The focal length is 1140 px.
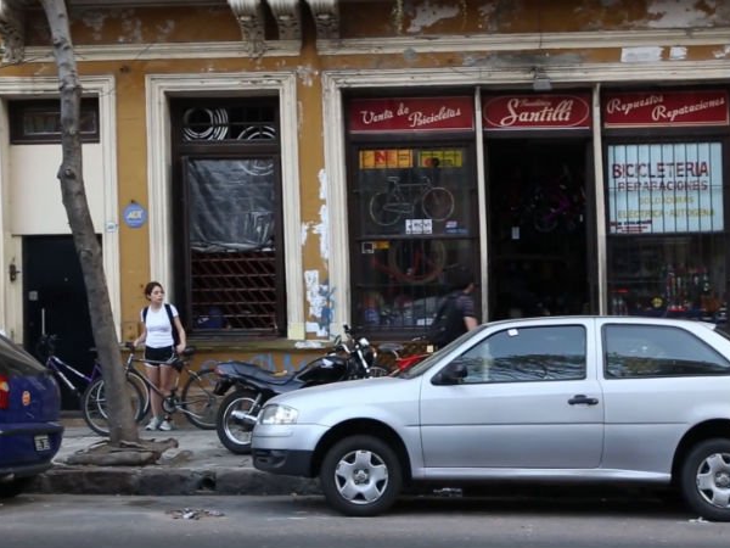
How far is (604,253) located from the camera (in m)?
13.7

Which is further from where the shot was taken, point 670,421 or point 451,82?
point 451,82

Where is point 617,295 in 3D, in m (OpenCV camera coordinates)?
(3.05, 0.26, 13.82)

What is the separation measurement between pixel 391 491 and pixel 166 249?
583 centimetres

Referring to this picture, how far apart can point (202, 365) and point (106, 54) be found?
3.91 metres

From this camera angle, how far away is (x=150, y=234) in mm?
13625

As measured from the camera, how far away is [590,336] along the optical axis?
891 centimetres

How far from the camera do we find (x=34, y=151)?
14.1 m

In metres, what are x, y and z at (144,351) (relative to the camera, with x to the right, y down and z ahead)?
(-2.59, 0.91, 13.44)

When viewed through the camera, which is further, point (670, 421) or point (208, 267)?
point (208, 267)

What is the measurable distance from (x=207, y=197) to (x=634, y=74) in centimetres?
531

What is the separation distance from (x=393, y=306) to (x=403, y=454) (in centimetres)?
516

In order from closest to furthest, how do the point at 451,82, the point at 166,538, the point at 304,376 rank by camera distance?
the point at 166,538 → the point at 304,376 → the point at 451,82

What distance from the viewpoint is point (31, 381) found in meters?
9.43

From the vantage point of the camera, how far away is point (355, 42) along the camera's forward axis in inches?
534

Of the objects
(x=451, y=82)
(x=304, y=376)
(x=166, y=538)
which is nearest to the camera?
(x=166, y=538)

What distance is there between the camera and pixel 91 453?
429 inches

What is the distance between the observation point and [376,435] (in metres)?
8.91

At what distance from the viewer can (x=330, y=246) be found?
13555 millimetres

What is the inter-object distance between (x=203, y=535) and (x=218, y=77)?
271 inches

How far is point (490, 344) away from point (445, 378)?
18.2 inches

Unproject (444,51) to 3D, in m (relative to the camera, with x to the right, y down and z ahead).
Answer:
(0.94, -2.62, 13.51)

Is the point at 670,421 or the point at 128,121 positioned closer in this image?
the point at 670,421
